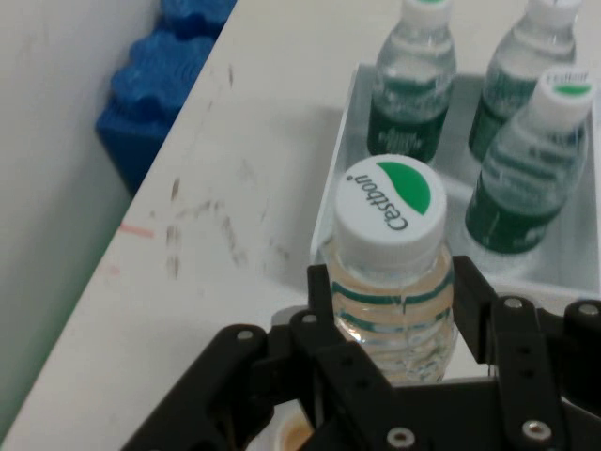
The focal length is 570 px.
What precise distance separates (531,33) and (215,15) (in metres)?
0.470

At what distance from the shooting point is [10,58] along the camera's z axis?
0.553 meters

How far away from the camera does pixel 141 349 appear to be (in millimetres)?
437

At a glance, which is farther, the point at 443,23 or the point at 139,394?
the point at 139,394

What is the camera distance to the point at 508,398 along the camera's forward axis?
0.332ft

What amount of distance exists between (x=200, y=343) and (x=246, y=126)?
225 millimetres

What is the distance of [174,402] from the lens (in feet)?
0.376

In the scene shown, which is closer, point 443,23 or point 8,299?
point 443,23

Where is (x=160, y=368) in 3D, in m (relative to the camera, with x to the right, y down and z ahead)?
(-0.106, 0.108, 0.428)

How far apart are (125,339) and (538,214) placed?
0.316m

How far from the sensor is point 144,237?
49.4 cm

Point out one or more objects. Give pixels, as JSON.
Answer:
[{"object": "cap", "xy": [392, 208]}]

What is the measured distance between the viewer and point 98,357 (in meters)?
0.435

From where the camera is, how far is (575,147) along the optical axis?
0.341 meters

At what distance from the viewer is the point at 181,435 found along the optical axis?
10.5cm

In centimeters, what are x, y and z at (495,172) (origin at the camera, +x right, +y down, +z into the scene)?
(13.0, -3.5, 38.2)

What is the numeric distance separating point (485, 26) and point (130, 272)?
0.446 metres

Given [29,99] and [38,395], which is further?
[29,99]
